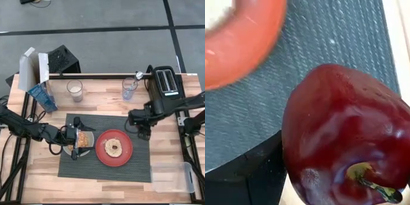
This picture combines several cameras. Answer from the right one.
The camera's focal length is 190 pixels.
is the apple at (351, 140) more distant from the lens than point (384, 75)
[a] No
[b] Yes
[a]
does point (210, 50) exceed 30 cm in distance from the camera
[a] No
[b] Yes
[a]
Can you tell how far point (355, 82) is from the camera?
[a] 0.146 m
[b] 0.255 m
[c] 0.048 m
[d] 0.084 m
[d]
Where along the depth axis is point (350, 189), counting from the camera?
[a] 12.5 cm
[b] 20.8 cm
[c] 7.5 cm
[c]
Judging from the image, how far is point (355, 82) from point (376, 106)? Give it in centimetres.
1.7 cm.
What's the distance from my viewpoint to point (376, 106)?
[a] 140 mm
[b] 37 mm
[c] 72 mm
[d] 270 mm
[c]
